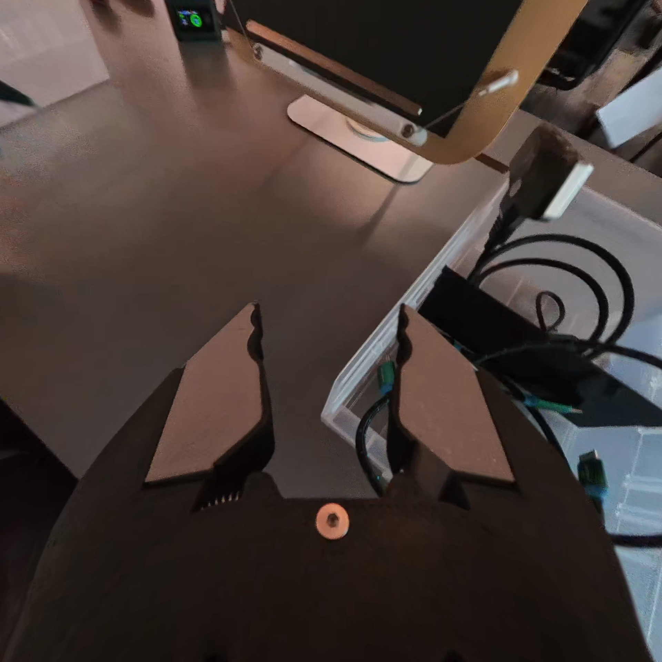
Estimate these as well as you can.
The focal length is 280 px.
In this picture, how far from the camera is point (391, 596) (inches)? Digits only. 1.6
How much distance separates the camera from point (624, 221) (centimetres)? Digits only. 24.1
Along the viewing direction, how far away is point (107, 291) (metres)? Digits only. 0.277
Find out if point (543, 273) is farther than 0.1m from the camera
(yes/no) yes
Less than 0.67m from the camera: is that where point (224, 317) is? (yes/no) yes
